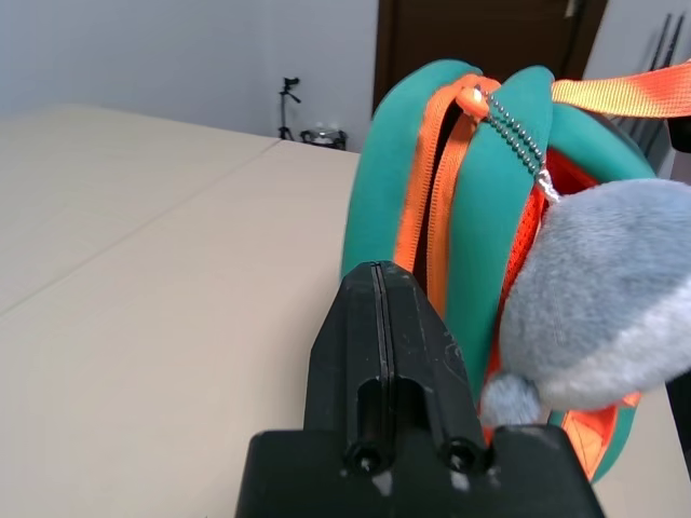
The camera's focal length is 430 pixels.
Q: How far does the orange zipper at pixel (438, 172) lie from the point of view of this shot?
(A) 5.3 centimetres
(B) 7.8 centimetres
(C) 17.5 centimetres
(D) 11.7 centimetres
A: (C)
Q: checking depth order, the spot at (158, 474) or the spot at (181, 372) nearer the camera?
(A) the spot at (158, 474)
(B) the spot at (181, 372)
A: (A)
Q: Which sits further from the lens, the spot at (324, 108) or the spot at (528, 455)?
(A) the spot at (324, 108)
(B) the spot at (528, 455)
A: (A)
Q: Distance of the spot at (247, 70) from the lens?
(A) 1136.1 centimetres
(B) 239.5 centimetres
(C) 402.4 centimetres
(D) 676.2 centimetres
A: (B)
